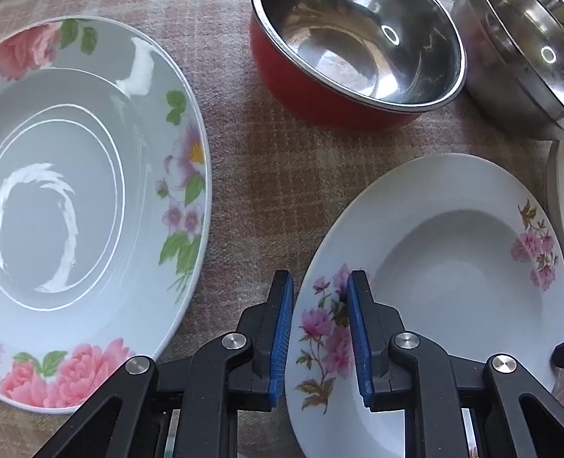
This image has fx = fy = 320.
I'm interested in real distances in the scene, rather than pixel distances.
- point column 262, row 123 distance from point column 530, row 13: 24.8 centimetres.
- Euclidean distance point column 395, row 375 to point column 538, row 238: 16.1 centimetres.
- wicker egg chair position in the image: No wicker egg chair in view.
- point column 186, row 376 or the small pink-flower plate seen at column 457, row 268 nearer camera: Point column 186, row 376.
